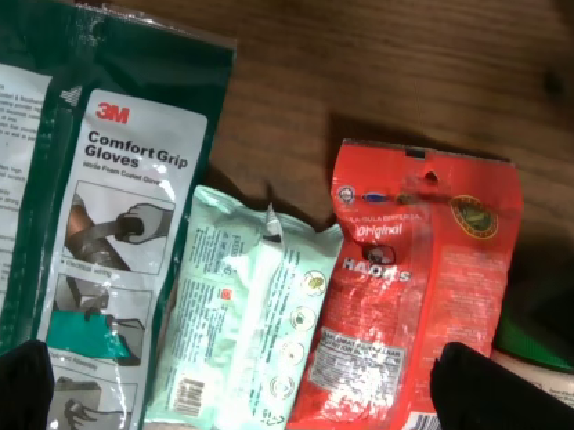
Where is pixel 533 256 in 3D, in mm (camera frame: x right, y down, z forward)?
(145, 25, 283)

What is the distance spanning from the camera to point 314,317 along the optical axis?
9.10 inches

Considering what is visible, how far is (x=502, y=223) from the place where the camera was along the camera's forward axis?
0.25 m

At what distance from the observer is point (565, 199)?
0.28 m

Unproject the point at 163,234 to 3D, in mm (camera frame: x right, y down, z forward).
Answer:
(-64, 10, 226)

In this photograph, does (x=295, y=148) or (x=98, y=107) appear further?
(x=295, y=148)

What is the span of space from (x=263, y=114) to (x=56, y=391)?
0.18 m

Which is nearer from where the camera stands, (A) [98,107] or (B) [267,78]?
(A) [98,107]

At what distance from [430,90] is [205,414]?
0.22 metres

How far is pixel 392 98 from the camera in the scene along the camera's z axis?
0.26 metres

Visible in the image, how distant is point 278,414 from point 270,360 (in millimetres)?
31

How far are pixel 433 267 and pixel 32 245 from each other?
199mm

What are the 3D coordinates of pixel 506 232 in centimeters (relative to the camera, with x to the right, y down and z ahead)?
(11.7, 1.0, 25.3)

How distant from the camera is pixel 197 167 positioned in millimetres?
231

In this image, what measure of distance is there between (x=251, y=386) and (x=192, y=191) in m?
0.10

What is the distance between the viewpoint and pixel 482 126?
272 mm

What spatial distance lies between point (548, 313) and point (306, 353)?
10.9cm

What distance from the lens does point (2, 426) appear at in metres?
0.07

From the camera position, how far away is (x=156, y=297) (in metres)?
0.23

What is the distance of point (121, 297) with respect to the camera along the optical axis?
0.715 feet
